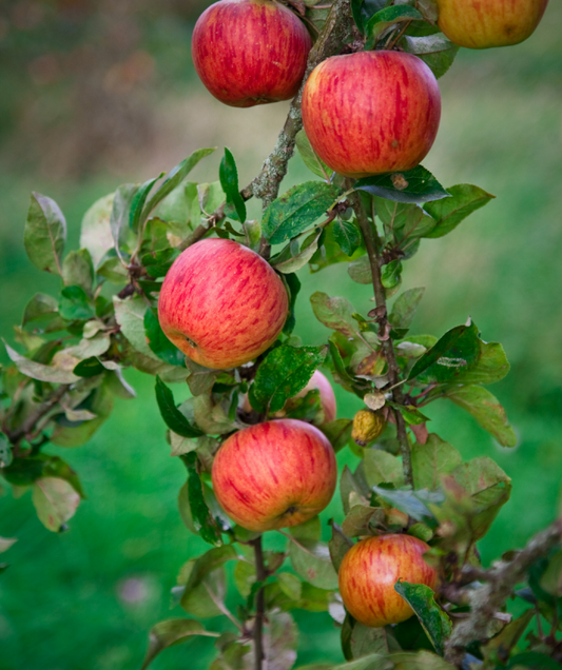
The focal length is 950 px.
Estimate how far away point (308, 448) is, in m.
0.590
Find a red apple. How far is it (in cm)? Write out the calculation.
Pixel: (371, 112)
Edge pixels: (303, 119), (440, 104)
Size in pixels = √((440 - 303)² + (119 - 104)²) = 138 px
Physical size ≈ 7.4 cm
Distance from the camera = focal length × physical size / size in pixels = 950 × 7.4 / 138 = 50.9 cm
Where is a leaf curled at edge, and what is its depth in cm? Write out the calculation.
Pixel: (427, 612)
Edge pixels: (402, 580), (444, 651)
Size in pixels = √((444 - 402)² + (651 - 580)²) = 82 px
Physical size ≈ 4.3 cm
Distance from the camera = focal length × physical size / size in pixels = 950 × 4.3 / 82 = 49.8 cm
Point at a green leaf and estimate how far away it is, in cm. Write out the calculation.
Pixel: (404, 186)
Edge pixels: (354, 184), (447, 191)
Size in pixels = √((447 - 354)² + (191 - 184)²) = 93 px
Physical size ≈ 5.2 cm
Distance from the camera = focal length × physical size / size in pixels = 950 × 5.2 / 93 = 53.1 cm
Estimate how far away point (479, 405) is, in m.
0.604
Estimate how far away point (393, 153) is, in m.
0.510
